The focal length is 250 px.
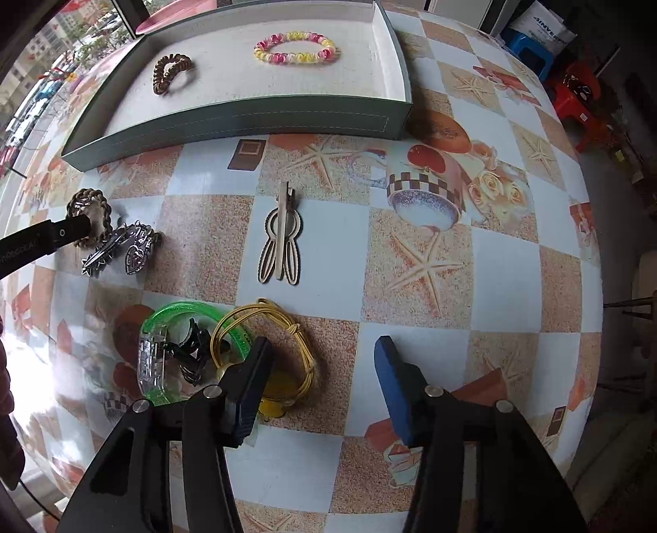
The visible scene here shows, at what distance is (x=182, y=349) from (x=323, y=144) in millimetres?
143

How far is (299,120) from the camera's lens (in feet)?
0.43

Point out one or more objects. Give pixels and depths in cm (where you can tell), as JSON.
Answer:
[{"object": "clear clip", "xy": [152, 361]}, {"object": "green bangle", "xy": [185, 314]}, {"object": "wooden rabbit-shaped clip", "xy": [281, 238], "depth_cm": 13.2}, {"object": "patterned table", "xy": [493, 287], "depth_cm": 13.0}]

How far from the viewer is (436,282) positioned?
0.13 meters

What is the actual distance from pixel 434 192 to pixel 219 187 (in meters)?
0.13

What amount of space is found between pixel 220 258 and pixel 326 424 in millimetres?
109

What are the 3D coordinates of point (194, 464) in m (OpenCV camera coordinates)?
(-0.032, 0.046, 0.045)

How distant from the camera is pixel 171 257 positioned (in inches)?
5.24

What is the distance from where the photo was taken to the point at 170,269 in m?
0.13

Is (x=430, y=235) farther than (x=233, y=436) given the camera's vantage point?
Yes

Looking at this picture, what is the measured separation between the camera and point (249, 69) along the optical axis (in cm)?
15.1

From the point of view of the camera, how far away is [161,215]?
13.7 cm

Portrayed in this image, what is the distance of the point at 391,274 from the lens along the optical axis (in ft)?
0.43

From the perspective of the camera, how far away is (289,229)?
0.13m

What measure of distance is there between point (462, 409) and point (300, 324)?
3.41 inches

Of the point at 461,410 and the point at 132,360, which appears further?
the point at 132,360

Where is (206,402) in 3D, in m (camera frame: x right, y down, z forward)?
(-0.037, 0.039, 0.068)

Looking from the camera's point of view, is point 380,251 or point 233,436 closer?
point 233,436
